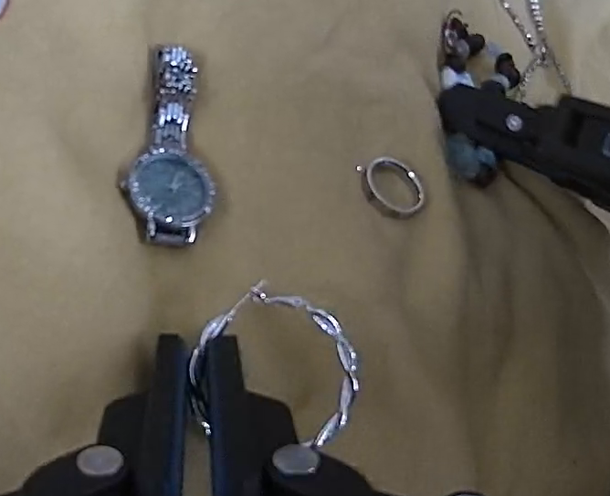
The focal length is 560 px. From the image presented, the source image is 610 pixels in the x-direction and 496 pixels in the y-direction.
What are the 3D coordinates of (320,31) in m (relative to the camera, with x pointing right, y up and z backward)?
(0.007, 0.076, -0.188)

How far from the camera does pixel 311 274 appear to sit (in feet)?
0.490

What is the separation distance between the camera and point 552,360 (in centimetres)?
17.7

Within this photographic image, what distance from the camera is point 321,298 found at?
148 millimetres

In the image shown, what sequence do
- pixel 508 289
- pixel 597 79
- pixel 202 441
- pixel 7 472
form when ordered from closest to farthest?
pixel 7 472 → pixel 202 441 → pixel 508 289 → pixel 597 79

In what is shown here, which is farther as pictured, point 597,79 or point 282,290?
point 597,79

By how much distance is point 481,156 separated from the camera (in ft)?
0.613

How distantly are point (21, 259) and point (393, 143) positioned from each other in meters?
0.119

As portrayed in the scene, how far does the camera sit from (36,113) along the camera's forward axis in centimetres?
12.8

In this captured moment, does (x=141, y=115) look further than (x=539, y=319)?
No

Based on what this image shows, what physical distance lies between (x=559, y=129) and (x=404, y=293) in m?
0.064

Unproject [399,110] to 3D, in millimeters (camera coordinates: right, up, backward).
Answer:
(33, 46, -188)

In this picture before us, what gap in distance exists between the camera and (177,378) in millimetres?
99

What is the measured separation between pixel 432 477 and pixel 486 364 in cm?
3.9

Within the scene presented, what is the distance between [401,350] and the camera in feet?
0.498

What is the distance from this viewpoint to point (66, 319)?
0.374 feet

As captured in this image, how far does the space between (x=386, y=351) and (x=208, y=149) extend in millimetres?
74

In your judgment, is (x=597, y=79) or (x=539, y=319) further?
(x=597, y=79)

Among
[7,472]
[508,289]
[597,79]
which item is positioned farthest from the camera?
[597,79]

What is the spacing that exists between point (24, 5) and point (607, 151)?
16.8 centimetres

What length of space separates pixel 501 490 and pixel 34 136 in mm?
163

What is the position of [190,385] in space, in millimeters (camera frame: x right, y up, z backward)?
(-23, -28, -111)

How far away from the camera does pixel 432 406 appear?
14.9 cm
